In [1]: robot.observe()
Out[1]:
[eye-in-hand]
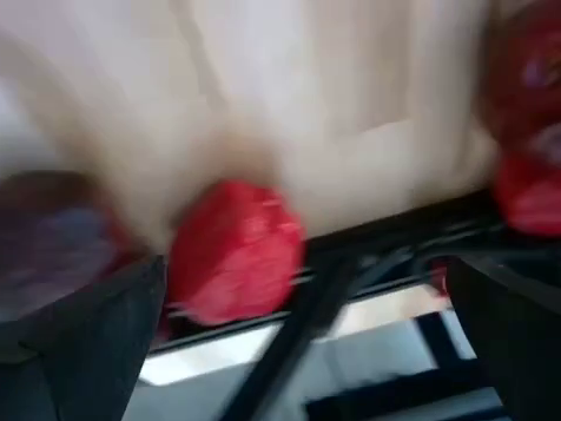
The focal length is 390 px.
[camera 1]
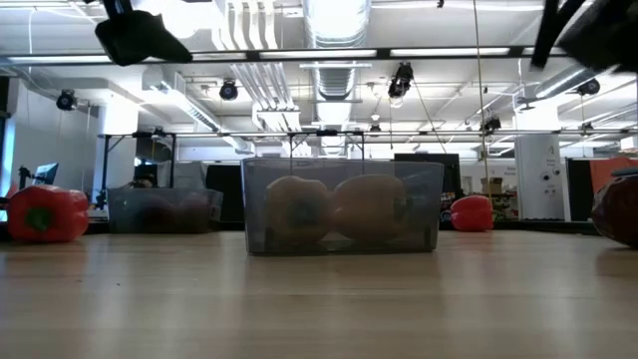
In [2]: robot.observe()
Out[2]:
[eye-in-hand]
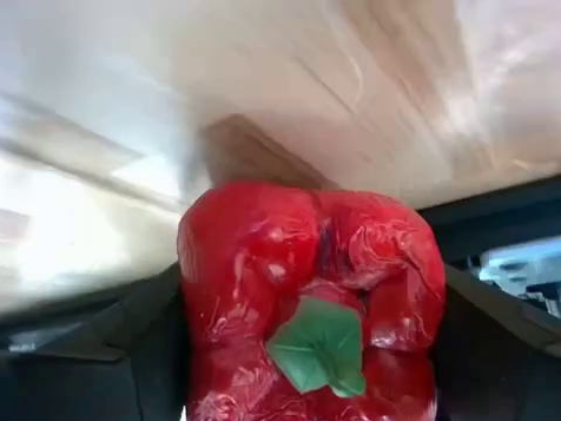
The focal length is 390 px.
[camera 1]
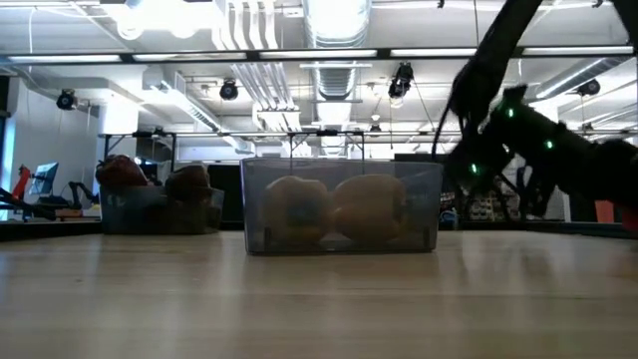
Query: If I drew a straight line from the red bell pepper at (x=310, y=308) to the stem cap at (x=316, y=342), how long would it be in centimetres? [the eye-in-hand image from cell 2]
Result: 0.7
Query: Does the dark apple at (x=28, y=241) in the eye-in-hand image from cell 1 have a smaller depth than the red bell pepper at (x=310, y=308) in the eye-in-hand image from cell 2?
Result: No
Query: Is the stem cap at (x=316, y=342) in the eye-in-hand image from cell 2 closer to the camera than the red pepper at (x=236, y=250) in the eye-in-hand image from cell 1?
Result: Yes
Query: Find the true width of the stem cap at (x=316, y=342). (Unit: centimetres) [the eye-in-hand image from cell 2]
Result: 1.9
